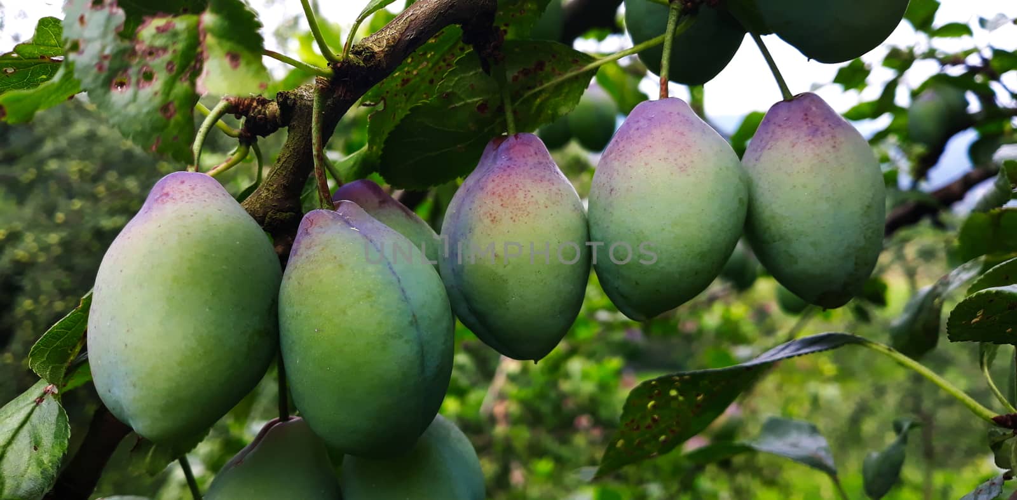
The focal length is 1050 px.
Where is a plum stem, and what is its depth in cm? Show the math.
Location: (934, 379)
Edge pixels: (864, 340), (998, 424)
Span in pixels = √((998 - 864)² + (424 - 340)²) = 158 px
Physical span ≈ 3.7 cm
Distance = focal length × physical span / span in pixels = 1050 × 3.7 / 158 = 24.6 cm
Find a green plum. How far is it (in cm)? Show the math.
Location: (183, 310)
Edge pixels: (157, 442), (210, 178)
Span in pixels = √((210 - 157)² + (442 - 178)²) = 269 px
Physical span ≈ 4.4 cm
Distance = focal length × physical span / span in pixels = 1050 × 4.4 / 269 = 17.2 cm
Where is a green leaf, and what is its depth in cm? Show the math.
Location: (695, 401)
Edge pixels: (597, 469), (855, 335)
Span in pixels = √((855 - 597)² + (469 - 335)²) = 291 px
Physical span ≈ 6.9 cm
Distance = focal length × physical span / span in pixels = 1050 × 6.9 / 291 = 24.9 cm
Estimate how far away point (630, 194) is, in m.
0.188
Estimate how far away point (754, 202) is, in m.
0.198
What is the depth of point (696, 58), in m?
0.223
